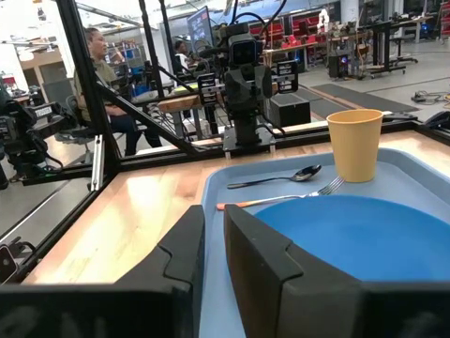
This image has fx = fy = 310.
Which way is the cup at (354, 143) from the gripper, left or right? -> Right
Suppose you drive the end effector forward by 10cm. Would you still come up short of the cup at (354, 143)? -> Yep
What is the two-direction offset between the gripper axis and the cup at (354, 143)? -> Right: 24.5cm; down: 7.2cm
